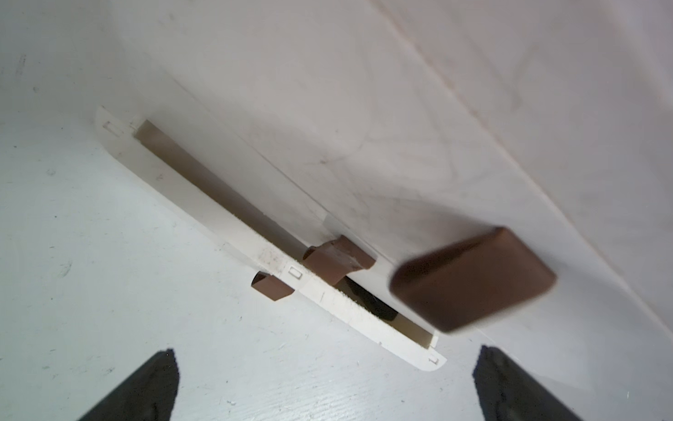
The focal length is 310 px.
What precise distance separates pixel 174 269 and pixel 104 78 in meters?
0.140

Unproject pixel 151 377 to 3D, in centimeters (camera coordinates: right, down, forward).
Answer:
(-4.9, 4.1, 8.3)

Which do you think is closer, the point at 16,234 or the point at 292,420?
the point at 16,234

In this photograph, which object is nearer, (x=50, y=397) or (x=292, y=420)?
(x=50, y=397)

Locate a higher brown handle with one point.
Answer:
(473,279)

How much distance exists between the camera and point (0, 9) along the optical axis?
0.631 feet

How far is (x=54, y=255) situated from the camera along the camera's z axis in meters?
0.198

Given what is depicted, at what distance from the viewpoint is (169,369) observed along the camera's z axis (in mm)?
92

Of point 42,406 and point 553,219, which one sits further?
point 42,406

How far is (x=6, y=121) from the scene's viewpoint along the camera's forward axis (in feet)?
0.626

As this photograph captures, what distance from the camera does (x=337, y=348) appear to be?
280mm

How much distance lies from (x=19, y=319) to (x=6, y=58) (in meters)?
0.158

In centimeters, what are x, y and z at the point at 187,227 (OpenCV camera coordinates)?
(-11.3, 1.1, 23.3)

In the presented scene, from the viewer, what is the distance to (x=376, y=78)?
49 mm

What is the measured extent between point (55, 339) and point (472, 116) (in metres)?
0.264

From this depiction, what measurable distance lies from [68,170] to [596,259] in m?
0.275

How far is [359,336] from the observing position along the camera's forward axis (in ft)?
0.952

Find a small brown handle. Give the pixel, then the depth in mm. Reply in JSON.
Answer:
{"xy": [273, 288], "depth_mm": 222}

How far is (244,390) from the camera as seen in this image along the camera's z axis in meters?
0.243
